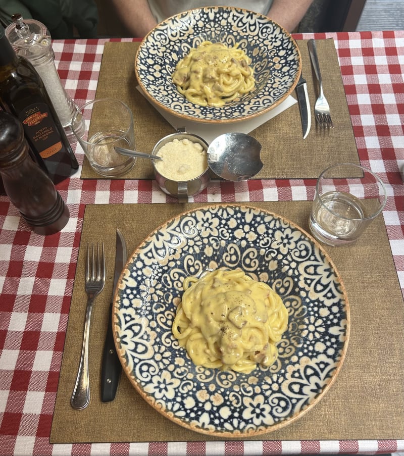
Question: Could you estimate how far the blue and white patterned plate at (262,263) is from the camera? [centimetres] Format: JSON
Answer: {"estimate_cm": 77}

Question: What's the distance from my viewpoint to the glass pepper grinder at (45,66)? [centimetres] Format: JSON
Answer: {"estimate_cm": 82}

Question: Looking from the camera, how much further away is the spot at pixel (191,199) than the table knife at (110,345)? [centimetres] Format: JSON
Answer: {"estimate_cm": 11}

Question: What distance is there between the woven jute placemat at (269,134) and the dinner fork at (91,292)? [centimetres] Format: JSON
Answer: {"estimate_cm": 35}

Question: What depth would a depth sensor at the camera report for the woven jute placemat at (269,134)? [centimetres] Format: JSON
Answer: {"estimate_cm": 90}

Question: Of the spot at pixel (187,297) and the spot at pixel (304,167), which is a longer way from the camera? Format: JSON
Answer: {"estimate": "spot at pixel (304,167)"}

Question: distance from camera to the dinner fork at (91,292)? [centimetres] Format: JSON
Answer: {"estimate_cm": 77}

